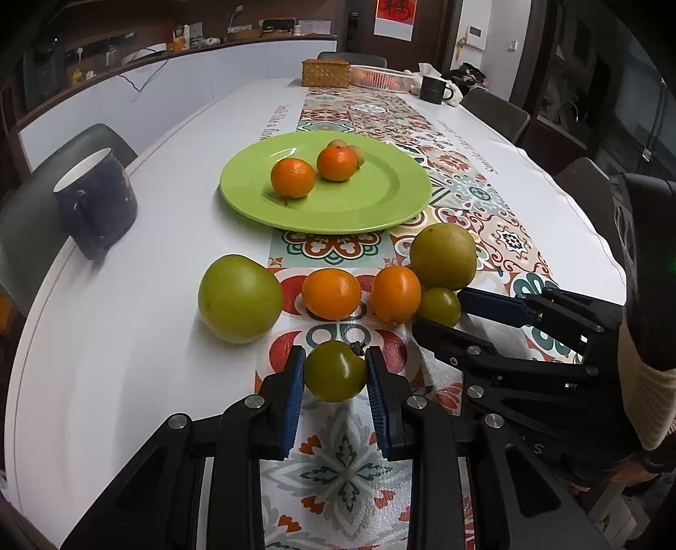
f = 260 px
The green plate located at <380, 203> lies at a distance from the small green tomato located at <336, 371> of about 18 cm.
Looking through the camera, the green plate located at <380, 203> is about 23 cm away.
In camera coordinates, the point at <182, 269> has a depth of 18 cm.
The nearer to the camera, of the patterned worktop located at <345, 469> and the point at <200, 219>, is the patterned worktop located at <345, 469>.
Comparing the point at <347, 86> with the small green tomato located at <336, 371>, the nearer to the camera is the small green tomato located at <336, 371>.
Taking depth into account, the patterned worktop located at <345, 469> and the point at <159, 353> are 13 cm apart.
Looking at the point at <159, 353> and the point at <309, 104>, what sits nearer the lens is the point at <159, 353>.
Of the point at <519, 286> and the point at <541, 203>, the camera is farther from the point at <541, 203>.
